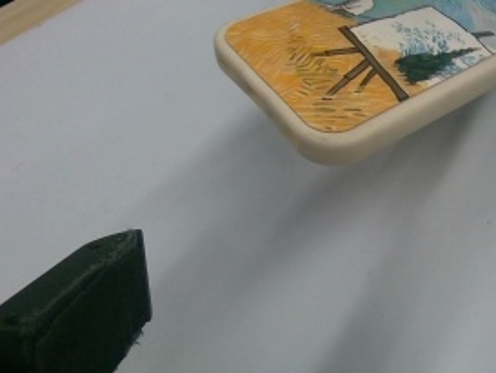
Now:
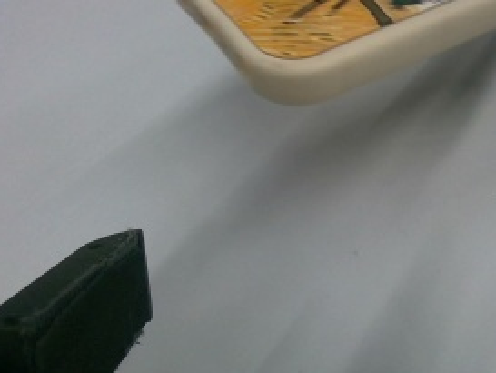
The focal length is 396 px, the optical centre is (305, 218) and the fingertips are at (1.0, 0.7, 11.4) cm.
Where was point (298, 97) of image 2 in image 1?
[337, 161]
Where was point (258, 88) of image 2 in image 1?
[303, 152]
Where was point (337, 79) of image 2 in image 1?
[368, 147]
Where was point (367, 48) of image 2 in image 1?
[391, 120]
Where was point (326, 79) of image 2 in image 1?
[360, 148]
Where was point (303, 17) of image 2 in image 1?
[337, 93]
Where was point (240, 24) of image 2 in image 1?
[287, 100]
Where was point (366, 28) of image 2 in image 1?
[388, 103]
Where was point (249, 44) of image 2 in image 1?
[297, 119]
